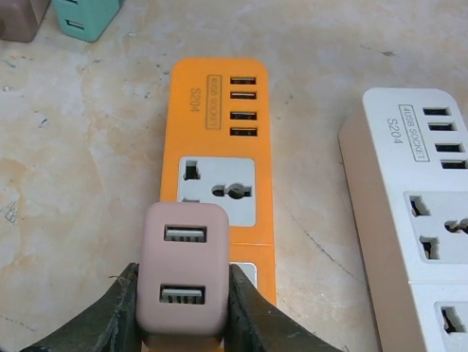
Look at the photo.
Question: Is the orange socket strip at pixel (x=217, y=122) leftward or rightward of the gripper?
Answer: Right!

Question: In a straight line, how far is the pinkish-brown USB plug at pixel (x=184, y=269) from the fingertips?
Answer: Around 0.035 m, I'd say.

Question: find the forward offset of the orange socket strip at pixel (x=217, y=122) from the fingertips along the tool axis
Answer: 0.079 m in the pointing direction.

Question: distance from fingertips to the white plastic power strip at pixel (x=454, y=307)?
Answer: About 0.106 m from the white plastic power strip at pixel (x=454, y=307).

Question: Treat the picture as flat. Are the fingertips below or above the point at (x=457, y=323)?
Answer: The fingertips appear above the point at (x=457, y=323) in the picture.

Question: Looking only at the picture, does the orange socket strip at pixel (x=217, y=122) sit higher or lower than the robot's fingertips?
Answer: In the picture, the orange socket strip at pixel (x=217, y=122) appears higher than the robot's fingertips.

